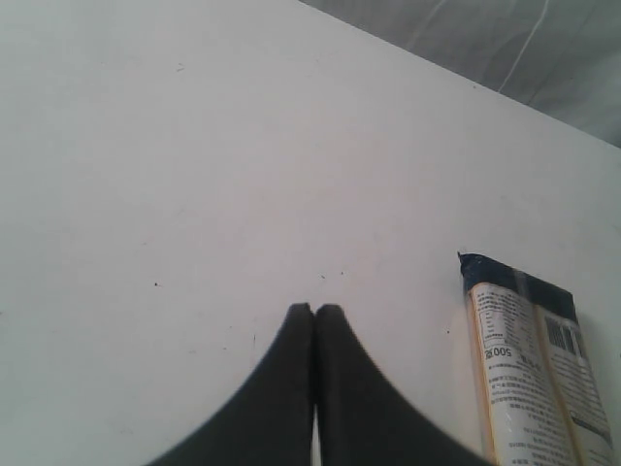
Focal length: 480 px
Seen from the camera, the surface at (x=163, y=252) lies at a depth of 292 millimeters.
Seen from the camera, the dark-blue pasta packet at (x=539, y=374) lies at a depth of 278 millimeters.
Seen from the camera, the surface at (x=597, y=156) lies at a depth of 603 millimeters.
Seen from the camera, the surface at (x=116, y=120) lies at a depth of 369 millimeters.
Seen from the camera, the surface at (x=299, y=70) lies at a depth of 525 millimeters.
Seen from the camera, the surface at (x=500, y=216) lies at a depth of 437 millimeters.
